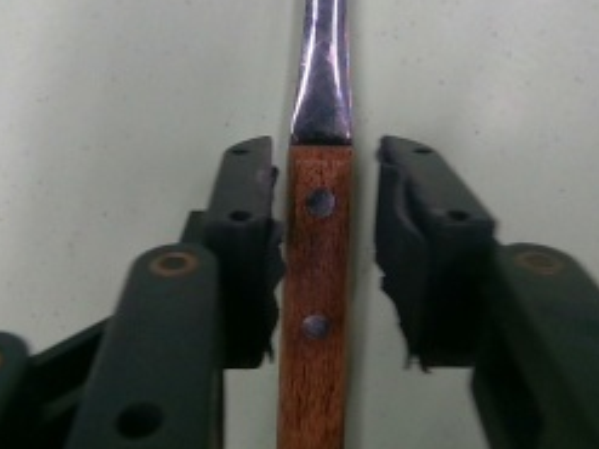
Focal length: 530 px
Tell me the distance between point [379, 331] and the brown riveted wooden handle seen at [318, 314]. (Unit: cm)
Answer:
~2.8 centimeters.
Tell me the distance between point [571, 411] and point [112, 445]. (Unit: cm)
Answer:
~4.5 centimeters.
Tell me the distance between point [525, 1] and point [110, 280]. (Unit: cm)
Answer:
~11.1 centimeters.
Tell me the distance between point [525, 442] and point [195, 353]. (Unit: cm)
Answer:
~4.2 centimeters.
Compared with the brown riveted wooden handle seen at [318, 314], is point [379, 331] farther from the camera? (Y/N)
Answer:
Y.
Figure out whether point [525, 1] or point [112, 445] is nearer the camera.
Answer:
Point [112, 445].
